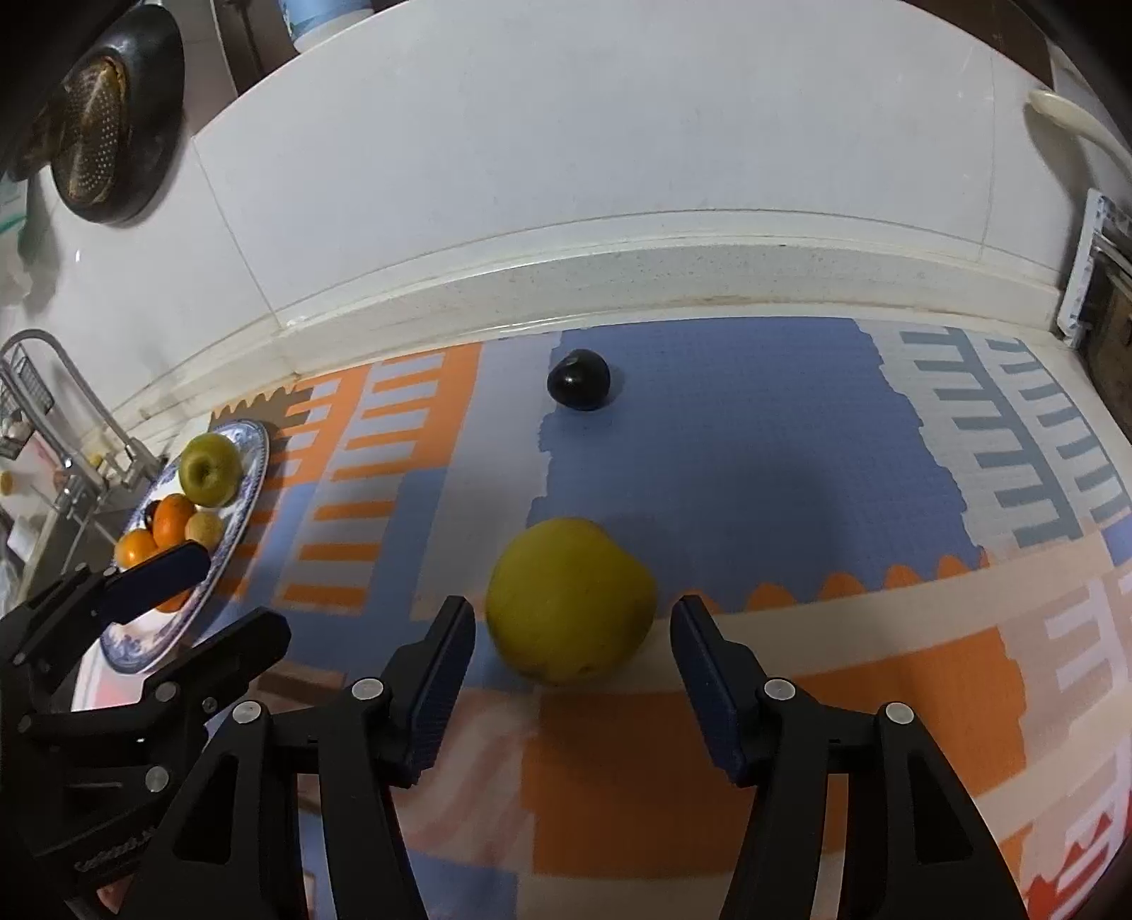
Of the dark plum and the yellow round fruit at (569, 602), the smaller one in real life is the dark plum.
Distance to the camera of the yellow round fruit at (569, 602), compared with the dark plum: closer.
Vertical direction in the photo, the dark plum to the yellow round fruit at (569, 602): down.
